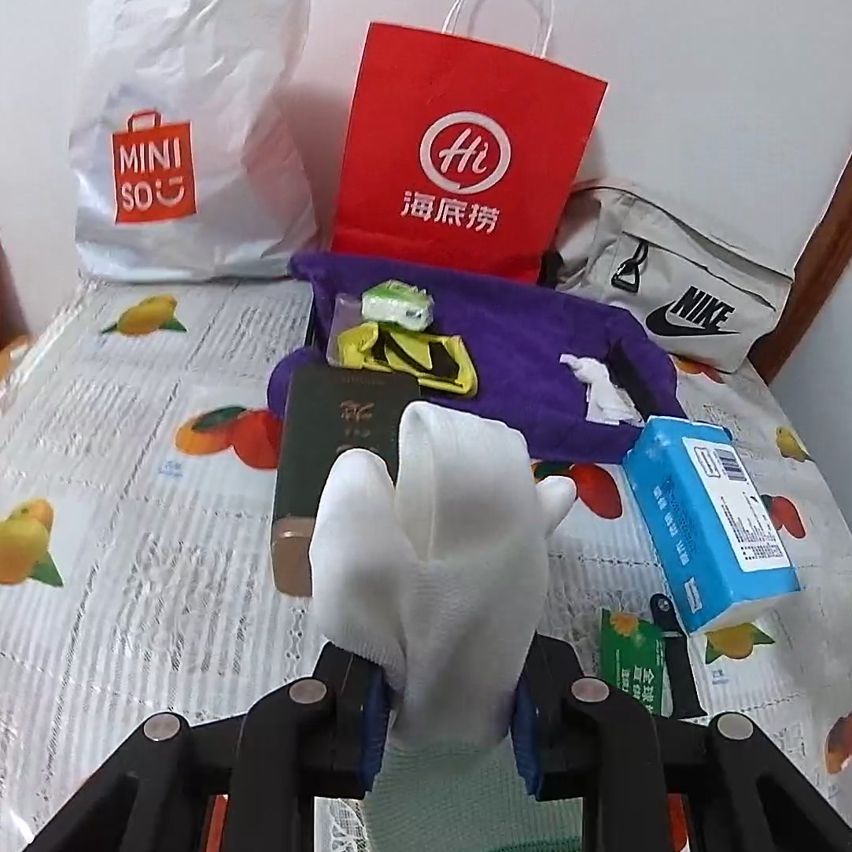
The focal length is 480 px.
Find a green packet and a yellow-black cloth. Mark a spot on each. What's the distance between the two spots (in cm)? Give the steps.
Green packet: at (400, 304), depth ≈ 35.8 cm
Yellow-black cloth: at (407, 355), depth ≈ 37.2 cm
Offset across the image ≈ 3.8 cm
Depth offset = 37.2 - 35.8 = 1.4 cm
Total distance = √(offset across the image² + depth offset²) = √(3.8² + 1.4²) = 4.0 cm
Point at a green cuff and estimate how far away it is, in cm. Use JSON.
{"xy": [454, 835], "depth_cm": 9.7}
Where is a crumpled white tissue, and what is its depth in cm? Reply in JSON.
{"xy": [599, 390], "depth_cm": 41.2}
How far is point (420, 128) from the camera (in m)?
0.362
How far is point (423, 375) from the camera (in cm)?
34.9
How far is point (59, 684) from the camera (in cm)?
17.2
